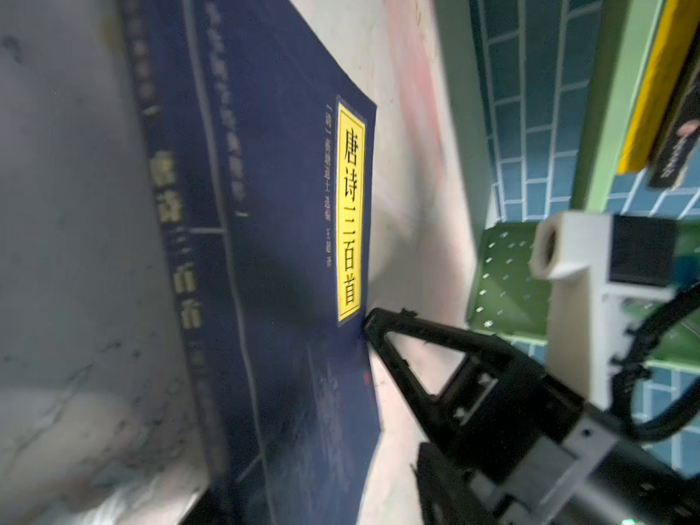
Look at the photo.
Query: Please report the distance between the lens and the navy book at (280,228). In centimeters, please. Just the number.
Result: 10.0
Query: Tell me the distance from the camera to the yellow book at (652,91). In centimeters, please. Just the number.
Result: 16.6
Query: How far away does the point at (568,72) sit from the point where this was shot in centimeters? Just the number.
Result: 44.2
